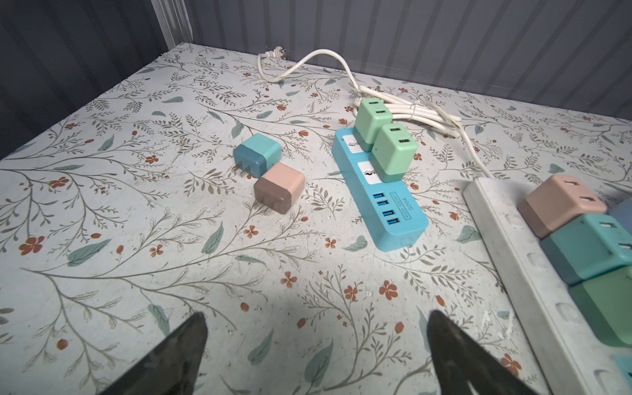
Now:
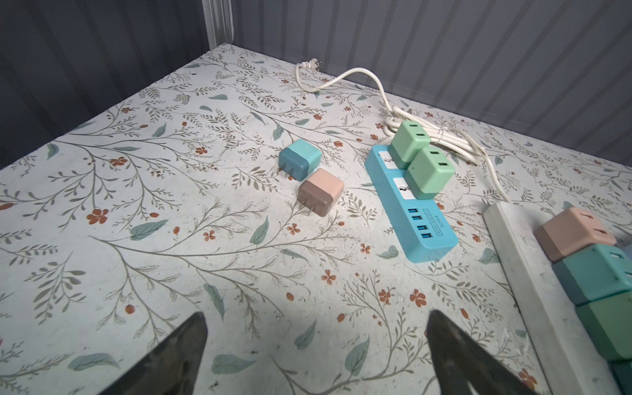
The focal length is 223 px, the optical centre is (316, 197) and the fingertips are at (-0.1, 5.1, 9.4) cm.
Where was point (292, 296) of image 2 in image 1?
[246, 306]
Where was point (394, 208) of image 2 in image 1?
[360, 195]
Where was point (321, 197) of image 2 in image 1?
[277, 194]
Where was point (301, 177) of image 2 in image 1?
[259, 174]
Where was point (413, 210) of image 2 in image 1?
[379, 195]
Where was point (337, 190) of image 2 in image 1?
[296, 184]
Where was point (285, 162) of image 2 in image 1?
[241, 160]
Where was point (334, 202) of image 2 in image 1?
[295, 196]
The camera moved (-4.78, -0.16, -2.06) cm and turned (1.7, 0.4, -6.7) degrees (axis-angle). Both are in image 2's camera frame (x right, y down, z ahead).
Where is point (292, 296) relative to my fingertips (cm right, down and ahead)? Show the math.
Same point in image 1: (246, 306)
Lens distortion: small
Without the rotation = (246, 306) rotated by (-1.7, -0.4, 6.7) degrees = (230, 305)
Parallax in x = 230 - 292 = -62 px
Pixels from centre = 230 - 316 = -86 px
Depth = (focal length * move right - pixels from centre * move ahead) / parallax = (223 * (-4.78) - (-86) * (-2.06)) / (-62) = (-1065.94 - 177.16) / (-62) = -1243.1 / (-62) = 20.0 cm
Right of the camera: about -2.2 cm
Down from the camera: about 8.3 cm
From the fingertips = (right, down, depth) - fingertips = (-2.2, 8.3, 20.0) - (-0.1, 5.1, 9.4) = (-2.1, 3.2, 10.6) cm
If I closed now, would that point be between the fingertips? no
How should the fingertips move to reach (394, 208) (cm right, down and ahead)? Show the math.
Same point in image 1: (360, 195)
Lens distortion: small
Without the rotation = (360, 195) rotated by (-1.7, -0.4, 6.7) degrees = (358, 207)
Parallax in x = 358 - 394 = -36 px
Pixels from centre = 358 - 316 = 42 px
Depth = (focal length * move right - pixels from centre * move ahead) / parallax = (223 * (-4.78) - 42 * (-2.06)) / (-36) = (-1065.94 - (-86.52)) / (-36) = -979.42 / (-36) = 27.2 cm
Right of the camera = (x - centre x) * depth / focal length = (394 - 316) * 27.2 / 223 = 9.5 cm
Down from the camera = (y - centre y) * depth / focal length = (208 - 197) * 27.2 / 223 = 1.3 cm
From the fingertips = (right, down, depth) - fingertips = (9.5, 1.3, 27.2) - (-0.1, 5.1, 9.4) = (9.6, -3.8, 17.8) cm
If I closed now, would that point be between the fingertips? no
